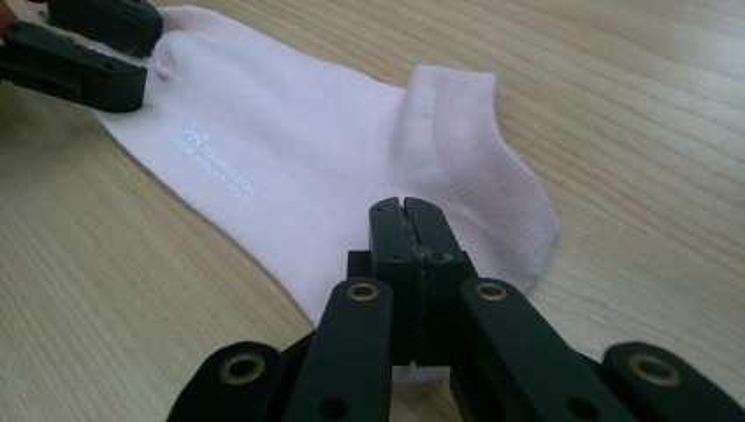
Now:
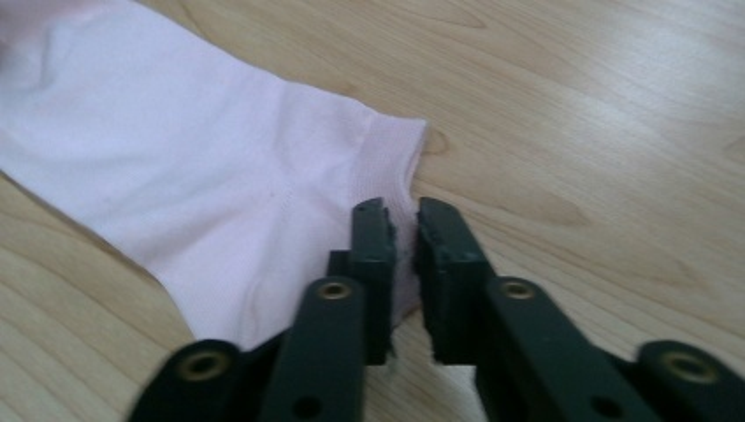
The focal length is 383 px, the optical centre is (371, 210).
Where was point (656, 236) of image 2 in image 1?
out of view
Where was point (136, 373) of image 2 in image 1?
out of view
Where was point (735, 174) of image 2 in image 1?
out of view
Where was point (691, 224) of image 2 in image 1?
out of view
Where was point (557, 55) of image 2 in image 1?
out of view
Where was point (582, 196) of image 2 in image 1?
out of view
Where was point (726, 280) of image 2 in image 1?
out of view
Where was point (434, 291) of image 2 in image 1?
on the gripper
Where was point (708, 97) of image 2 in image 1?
out of view
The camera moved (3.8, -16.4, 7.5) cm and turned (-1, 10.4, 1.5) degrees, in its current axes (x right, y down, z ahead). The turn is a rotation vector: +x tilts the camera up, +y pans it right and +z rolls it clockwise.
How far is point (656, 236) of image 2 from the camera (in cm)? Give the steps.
In image 1: out of view, so can't triangulate
Estimated depth ≈ 11.9 cm
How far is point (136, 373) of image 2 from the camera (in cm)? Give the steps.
In image 1: out of view, so can't triangulate
Estimated depth ≈ 10.2 cm
